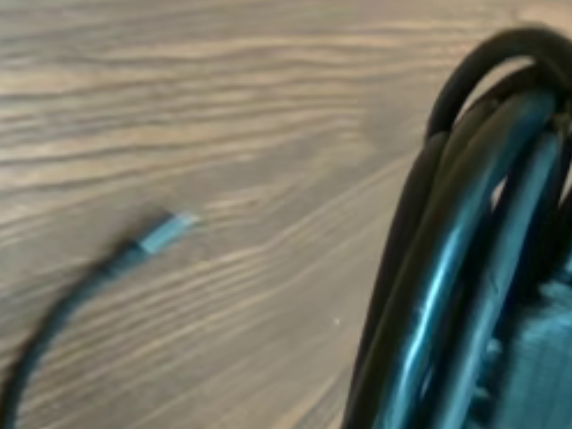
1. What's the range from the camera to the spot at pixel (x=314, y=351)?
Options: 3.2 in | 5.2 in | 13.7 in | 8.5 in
13.7 in
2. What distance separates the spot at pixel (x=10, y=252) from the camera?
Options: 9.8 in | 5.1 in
9.8 in
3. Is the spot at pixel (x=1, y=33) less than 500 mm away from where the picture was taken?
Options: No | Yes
Yes
